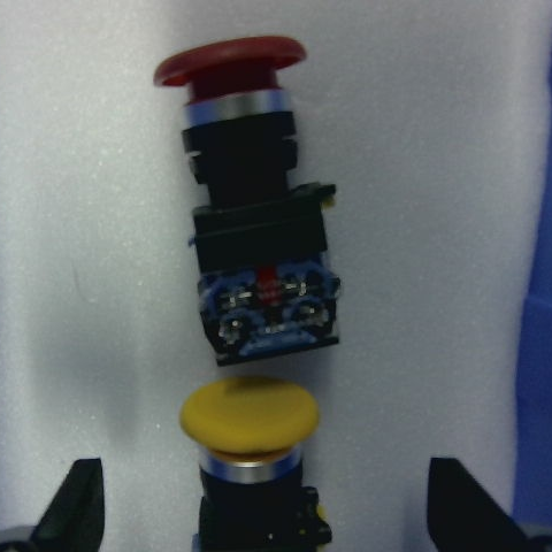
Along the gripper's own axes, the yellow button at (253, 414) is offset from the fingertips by 0.01 m left, 0.02 m up and 0.01 m back.
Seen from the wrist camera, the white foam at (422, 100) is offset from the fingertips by 0.04 m right.
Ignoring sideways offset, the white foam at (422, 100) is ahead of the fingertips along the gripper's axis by 0.01 m.
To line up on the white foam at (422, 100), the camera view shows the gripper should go up.
